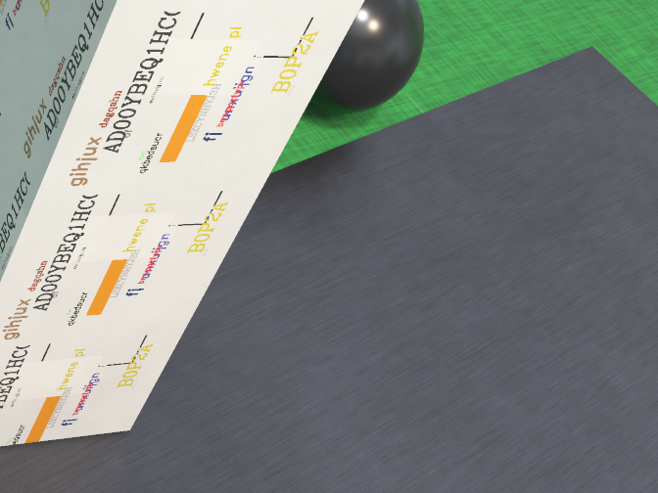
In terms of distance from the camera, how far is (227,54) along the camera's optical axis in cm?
33.1

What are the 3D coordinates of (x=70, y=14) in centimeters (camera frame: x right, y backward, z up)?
(-5.2, -32.2, 4.7)

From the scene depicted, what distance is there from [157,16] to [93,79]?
0.063 ft

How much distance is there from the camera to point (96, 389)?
41.0 centimetres

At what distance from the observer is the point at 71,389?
0.406 metres

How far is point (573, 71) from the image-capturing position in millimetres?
661

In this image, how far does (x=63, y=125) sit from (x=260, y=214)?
19.4 cm

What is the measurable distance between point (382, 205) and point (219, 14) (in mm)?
234

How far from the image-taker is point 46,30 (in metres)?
0.332

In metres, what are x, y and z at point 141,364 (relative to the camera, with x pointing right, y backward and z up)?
(-0.048, -0.410, -0.030)

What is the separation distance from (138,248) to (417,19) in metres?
0.211

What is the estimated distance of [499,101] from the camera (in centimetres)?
62.3

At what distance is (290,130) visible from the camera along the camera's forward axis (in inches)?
14.16

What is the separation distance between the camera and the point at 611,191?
61.2cm

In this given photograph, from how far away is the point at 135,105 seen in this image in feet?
1.085

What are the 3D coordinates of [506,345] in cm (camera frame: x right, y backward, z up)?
(5.9, -52.4, -3.3)

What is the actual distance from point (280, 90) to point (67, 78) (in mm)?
48
